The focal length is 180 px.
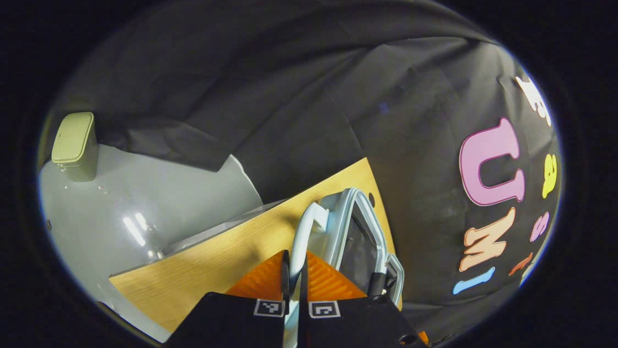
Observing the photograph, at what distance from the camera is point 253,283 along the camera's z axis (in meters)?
0.08

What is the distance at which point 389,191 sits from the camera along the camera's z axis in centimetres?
64.0

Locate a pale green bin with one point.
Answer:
[74, 145]

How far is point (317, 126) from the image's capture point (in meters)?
0.69

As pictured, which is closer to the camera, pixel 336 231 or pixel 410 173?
pixel 336 231

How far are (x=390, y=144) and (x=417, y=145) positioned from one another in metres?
0.10

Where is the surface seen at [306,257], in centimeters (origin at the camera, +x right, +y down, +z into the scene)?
(-0.1, 7.3, 12.1)

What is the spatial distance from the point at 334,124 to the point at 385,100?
22.8cm

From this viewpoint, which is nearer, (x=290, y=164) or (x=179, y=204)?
(x=179, y=204)

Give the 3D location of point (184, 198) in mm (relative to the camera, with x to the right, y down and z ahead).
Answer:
(-523, 115, 603)

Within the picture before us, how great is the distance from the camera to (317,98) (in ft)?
2.10

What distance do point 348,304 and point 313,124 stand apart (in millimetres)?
702

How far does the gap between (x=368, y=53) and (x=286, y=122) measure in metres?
0.48

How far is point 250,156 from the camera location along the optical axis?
888 millimetres

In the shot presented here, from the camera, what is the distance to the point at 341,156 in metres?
0.70

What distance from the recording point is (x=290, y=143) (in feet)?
2.51

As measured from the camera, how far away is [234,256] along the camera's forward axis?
15.2cm

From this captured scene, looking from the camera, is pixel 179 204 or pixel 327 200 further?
pixel 179 204
